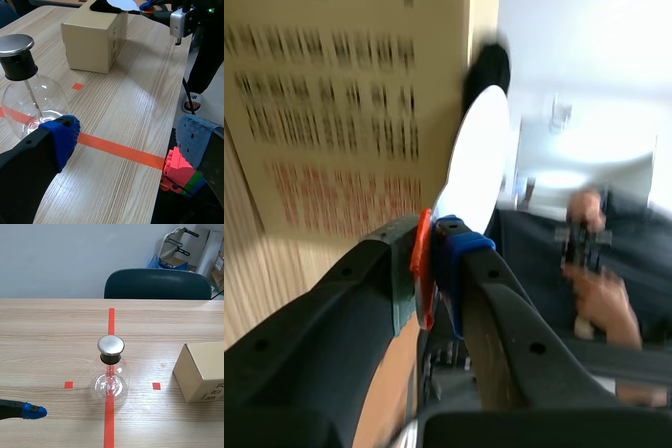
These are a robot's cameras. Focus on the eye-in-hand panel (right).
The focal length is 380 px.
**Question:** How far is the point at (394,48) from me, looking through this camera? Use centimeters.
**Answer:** 12.9 centimeters.

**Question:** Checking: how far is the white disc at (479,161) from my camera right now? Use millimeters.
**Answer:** 158 millimeters.

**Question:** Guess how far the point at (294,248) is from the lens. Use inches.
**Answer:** 9.4 inches.

